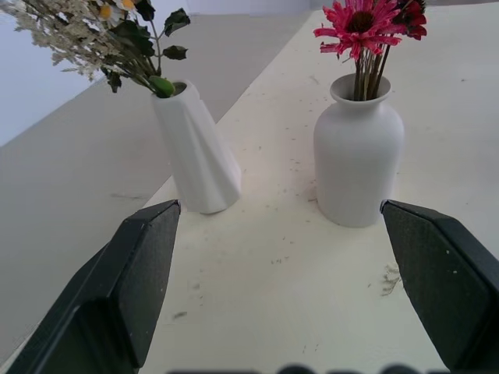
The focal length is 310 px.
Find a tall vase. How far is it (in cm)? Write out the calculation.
Position in the image: (357, 134)
Edges: (314, 150), (401, 150)
Span in pixels = 401 - 314 = 87 px
Real span: about 7.1 cm
Depth = focal length * real span / span in pixels = 310 * 7.1 / 87 = 25.3 cm
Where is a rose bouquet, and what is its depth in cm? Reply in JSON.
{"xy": [97, 35], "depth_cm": 21.9}
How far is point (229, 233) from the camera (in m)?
0.339
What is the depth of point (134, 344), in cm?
6.5
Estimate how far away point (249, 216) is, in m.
0.349
